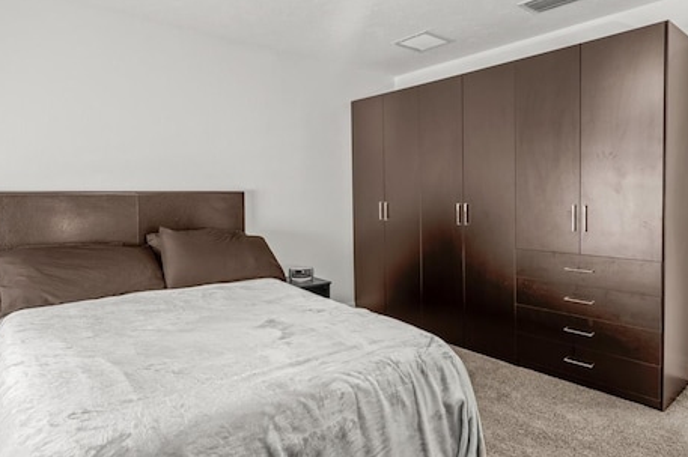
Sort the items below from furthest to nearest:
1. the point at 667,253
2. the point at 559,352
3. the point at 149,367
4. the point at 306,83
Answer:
the point at 306,83 > the point at 559,352 > the point at 667,253 > the point at 149,367

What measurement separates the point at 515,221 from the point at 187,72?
2.59 m

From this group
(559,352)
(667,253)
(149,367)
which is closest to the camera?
(149,367)

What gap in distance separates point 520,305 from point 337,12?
2.32 m

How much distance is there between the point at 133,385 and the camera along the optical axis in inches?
53.1

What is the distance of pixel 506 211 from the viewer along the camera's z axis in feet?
10.2

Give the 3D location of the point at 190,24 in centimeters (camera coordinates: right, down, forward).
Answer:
(-110, -147, 312)

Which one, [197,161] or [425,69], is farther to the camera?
[425,69]

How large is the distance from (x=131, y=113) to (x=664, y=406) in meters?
3.66

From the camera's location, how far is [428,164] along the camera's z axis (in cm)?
360

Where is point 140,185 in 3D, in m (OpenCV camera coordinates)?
(-1.41, -0.31, 3.09)

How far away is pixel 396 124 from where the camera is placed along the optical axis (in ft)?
12.5

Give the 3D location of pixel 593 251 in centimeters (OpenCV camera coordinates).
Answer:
(149, 13, 268)

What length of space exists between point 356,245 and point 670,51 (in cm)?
279

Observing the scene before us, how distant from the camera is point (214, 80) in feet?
11.1

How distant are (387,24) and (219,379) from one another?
2676 mm

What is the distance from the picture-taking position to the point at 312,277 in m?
3.66

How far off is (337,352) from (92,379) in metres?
0.78

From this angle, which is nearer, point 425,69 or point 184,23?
point 184,23

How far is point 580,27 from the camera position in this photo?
3177mm

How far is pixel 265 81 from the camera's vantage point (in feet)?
12.0

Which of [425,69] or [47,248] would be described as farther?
[425,69]

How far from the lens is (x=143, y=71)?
10.0ft
